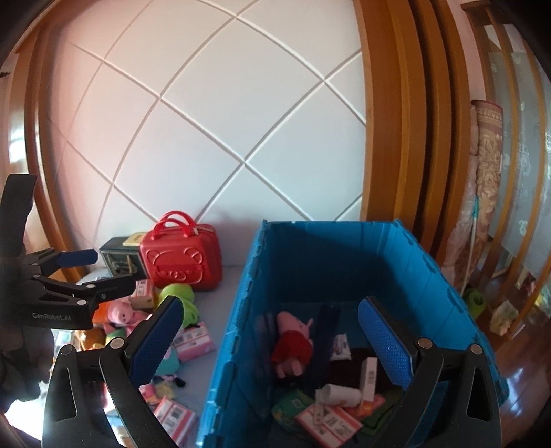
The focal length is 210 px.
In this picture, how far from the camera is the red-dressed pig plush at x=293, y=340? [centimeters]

46.0 centimeters.

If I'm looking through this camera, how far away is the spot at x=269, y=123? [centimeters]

66.1 centimeters.

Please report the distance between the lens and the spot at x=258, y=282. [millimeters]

395 millimeters.

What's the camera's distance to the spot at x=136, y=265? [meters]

0.752 meters.

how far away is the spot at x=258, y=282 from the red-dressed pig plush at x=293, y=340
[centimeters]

19.1 centimeters.

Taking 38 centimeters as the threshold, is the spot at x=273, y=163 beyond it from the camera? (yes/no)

Yes.

